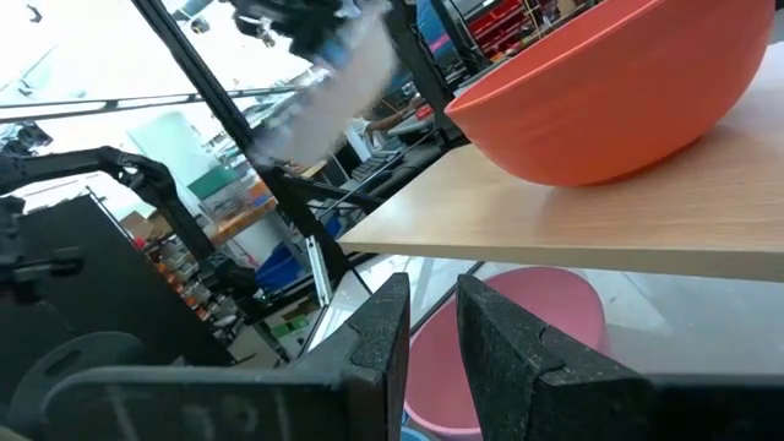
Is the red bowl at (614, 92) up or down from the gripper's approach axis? up
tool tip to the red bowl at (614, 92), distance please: approx. 11.7 cm
